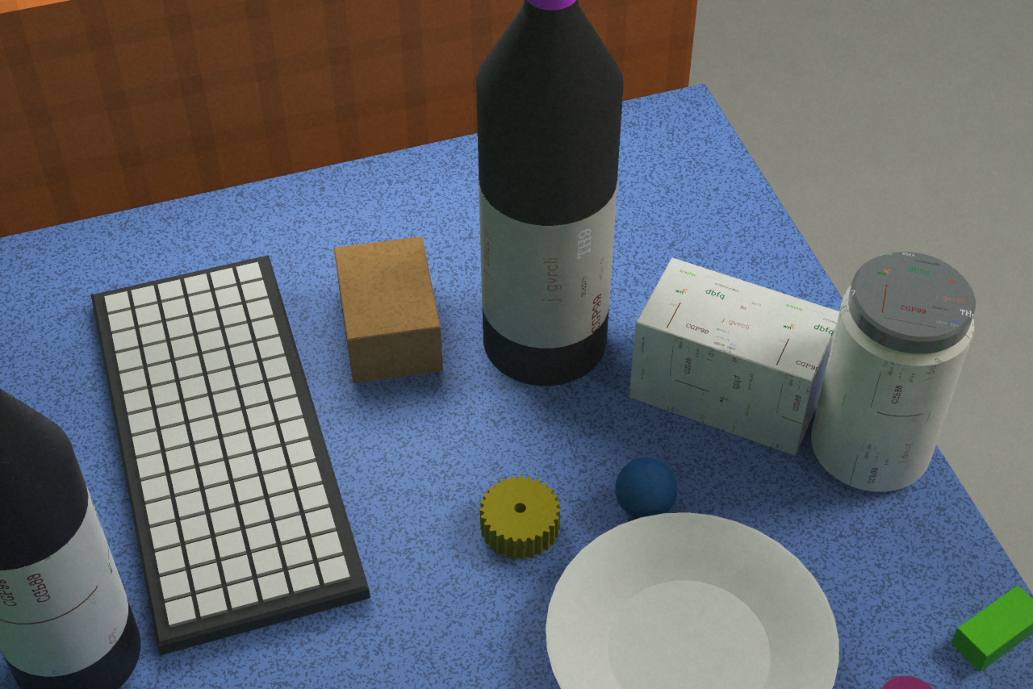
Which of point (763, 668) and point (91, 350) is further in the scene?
point (91, 350)

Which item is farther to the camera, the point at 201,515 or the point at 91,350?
the point at 91,350

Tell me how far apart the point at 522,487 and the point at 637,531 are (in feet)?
0.26

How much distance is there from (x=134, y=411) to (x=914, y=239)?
151.8cm

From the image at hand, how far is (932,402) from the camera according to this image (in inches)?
36.58

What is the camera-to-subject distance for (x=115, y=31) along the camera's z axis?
1118 millimetres

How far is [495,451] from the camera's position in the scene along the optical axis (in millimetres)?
1022

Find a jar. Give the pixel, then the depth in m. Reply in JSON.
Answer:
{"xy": [892, 370], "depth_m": 0.904}

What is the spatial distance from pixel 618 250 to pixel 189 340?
1.056ft

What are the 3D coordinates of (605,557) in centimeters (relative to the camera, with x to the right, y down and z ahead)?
(5.5, 13.2, 94.6)

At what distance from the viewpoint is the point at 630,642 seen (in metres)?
0.92

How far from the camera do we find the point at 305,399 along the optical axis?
1.03 m

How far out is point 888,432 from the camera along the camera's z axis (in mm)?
946

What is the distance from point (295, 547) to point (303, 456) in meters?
0.07

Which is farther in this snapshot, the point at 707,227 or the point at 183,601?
the point at 707,227

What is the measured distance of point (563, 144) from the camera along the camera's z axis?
0.89 metres

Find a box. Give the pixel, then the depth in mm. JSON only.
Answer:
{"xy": [732, 355], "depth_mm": 975}

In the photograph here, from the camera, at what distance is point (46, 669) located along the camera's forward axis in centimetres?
86.2

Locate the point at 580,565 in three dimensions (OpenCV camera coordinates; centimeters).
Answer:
(3.9, 13.6, 93.7)
